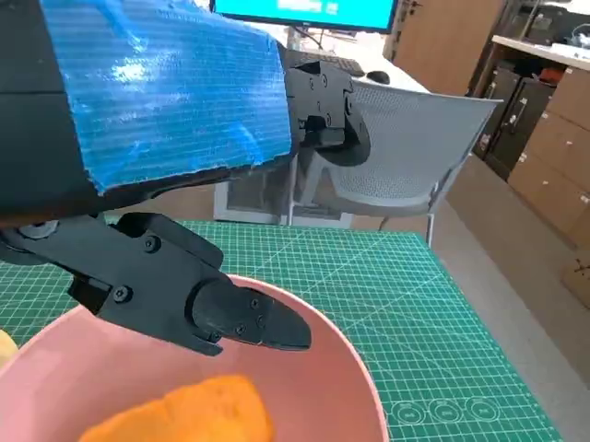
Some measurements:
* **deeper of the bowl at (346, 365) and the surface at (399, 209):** the surface at (399, 209)
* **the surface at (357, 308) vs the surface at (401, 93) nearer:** the surface at (357, 308)
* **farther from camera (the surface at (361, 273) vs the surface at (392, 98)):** the surface at (392, 98)
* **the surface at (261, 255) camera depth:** 42.3 cm
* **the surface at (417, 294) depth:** 40.6 cm
